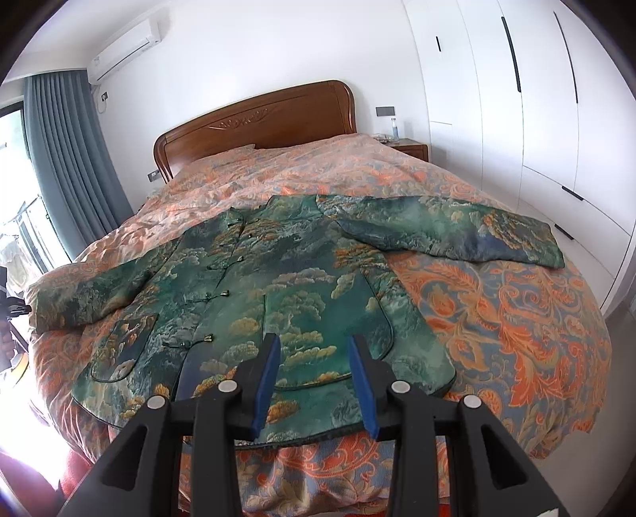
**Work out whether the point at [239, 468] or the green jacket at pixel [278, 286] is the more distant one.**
green jacket at pixel [278, 286]

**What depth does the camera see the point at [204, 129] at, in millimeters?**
1633

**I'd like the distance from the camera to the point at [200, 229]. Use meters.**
0.594

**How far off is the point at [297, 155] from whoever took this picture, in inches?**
53.1

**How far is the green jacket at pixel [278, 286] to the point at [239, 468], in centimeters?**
22.9

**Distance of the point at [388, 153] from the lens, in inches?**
37.1

